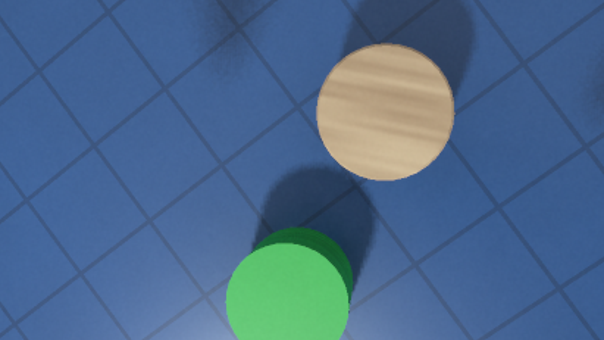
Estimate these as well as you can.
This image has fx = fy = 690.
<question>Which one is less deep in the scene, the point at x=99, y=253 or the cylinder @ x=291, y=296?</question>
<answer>The cylinder @ x=291, y=296</answer>
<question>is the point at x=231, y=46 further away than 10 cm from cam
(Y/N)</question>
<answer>Y</answer>
